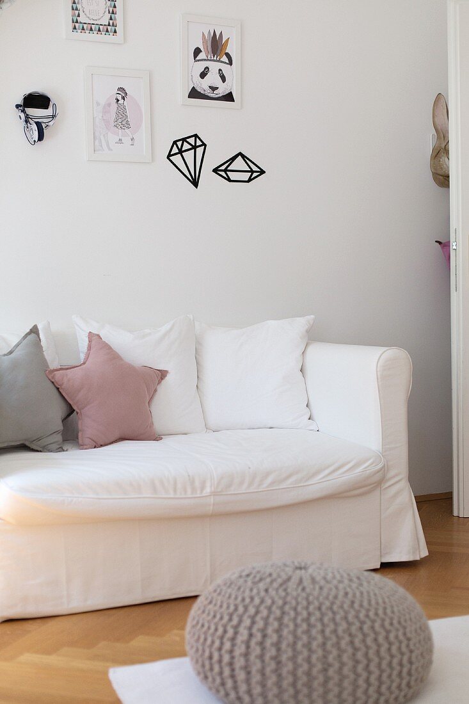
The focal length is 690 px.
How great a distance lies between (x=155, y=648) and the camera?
1838 mm

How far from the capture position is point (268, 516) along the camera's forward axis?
228 centimetres

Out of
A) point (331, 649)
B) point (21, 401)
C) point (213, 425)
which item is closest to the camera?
point (331, 649)

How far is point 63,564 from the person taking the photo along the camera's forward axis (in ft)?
6.76

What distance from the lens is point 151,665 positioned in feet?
5.54

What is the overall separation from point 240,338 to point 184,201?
0.71m

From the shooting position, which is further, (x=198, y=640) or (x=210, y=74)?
(x=210, y=74)

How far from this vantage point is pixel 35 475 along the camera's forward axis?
6.70ft

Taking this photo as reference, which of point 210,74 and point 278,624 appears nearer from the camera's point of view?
point 278,624

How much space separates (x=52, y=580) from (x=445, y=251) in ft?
8.02

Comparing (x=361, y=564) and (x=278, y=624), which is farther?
(x=361, y=564)

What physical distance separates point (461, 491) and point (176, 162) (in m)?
1.97

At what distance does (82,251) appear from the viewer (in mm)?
3018

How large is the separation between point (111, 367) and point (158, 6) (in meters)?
1.67

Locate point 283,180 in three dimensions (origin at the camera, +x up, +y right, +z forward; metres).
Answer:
(0.82, 0.24, 3.31)

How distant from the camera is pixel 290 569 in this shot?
147cm

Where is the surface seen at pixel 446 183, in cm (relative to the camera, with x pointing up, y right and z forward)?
(85, 107, 349)

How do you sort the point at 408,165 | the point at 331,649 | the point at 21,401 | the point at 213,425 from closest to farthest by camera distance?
1. the point at 331,649
2. the point at 21,401
3. the point at 213,425
4. the point at 408,165

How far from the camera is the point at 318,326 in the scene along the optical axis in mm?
3385

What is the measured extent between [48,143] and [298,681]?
2.42 m

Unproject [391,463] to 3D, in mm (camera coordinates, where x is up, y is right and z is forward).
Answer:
(-393, 554, 2451)

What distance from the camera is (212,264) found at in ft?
10.5

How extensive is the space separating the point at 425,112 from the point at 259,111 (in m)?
0.89
